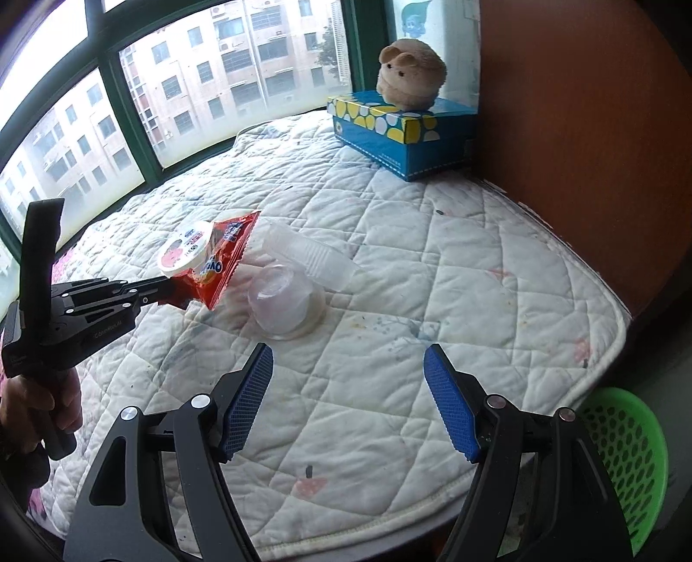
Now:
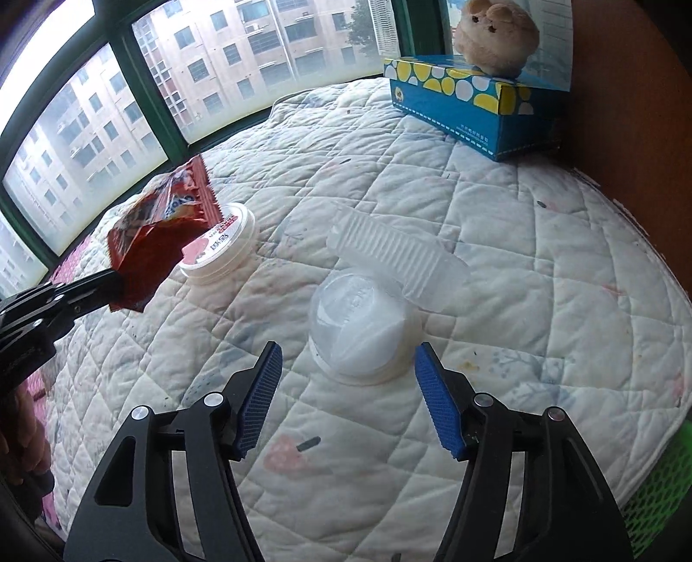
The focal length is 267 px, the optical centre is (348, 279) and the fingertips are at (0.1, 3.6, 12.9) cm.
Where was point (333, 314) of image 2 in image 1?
[265, 295]
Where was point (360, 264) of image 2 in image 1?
[287, 263]
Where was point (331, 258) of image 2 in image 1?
[270, 260]
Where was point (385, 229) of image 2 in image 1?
[302, 239]
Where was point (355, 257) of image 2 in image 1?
[283, 259]
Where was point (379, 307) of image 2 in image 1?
[295, 290]
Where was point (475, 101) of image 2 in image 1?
[388, 134]
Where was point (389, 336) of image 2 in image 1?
[300, 308]
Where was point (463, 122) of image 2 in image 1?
[383, 151]
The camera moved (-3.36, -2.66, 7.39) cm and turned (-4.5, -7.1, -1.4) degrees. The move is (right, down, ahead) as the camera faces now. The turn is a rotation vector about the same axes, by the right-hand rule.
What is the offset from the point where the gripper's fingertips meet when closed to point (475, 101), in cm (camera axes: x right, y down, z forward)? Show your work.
Match in image 1: (388, 134)
Lens distortion: too large to triangulate
Depth by eye ~ 19.3 cm
Right of the camera ~ 12.2 cm
Down from the camera ~ -17.1 cm
Offset = (right, down, depth) - fingertips = (12.2, -17.1, 19.3) - (0.1, 3.6, 12.9) = (12.1, -20.7, 6.4) cm
If I closed now, would that point be between the fingertips? no
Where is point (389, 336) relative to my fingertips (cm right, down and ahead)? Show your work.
Match in image 1: (300, 308)
Lens distortion: small
Corrected for the turn = (300, 308) rotated by (4.5, 7.1, 1.4) degrees = (333, 286)
Disparity in x = 333 - 389 = -56 px
Pixels from centre = 333 - 348 = -15 px
Depth = (focal length * move right - pixels from centre * move ahead) / disparity = (267 * (-3.36) - (-15) * 7.39) / (-56) = (-897.12 - (-110.85)) / (-56) = -786.27 / (-56) = 14.0 cm
Right of the camera = (x - centre x) * depth / focal length = (389 - 348) * 14.0 / 267 = 2.1 cm
Down from the camera = (y - centre y) * depth / focal length = (336 - 279) * 14.0 / 267 = 3.0 cm
Offset = (right, down, depth) - fingertips = (2.1, 3.0, 14.0) - (0.1, 3.6, 12.9) = (2.0, -0.6, 1.1) cm
If I closed now, would that point be between the fingertips? maybe
